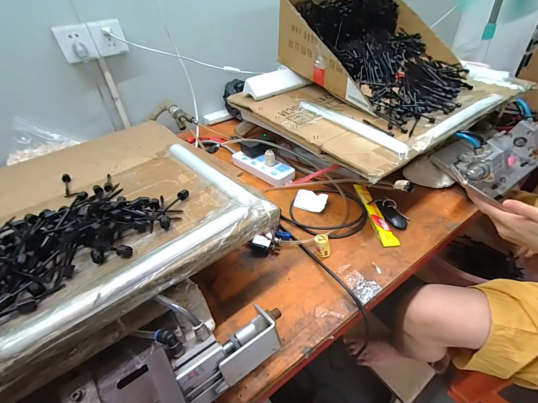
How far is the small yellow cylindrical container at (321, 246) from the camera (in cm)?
49.6
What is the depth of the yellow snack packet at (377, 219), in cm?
58.3
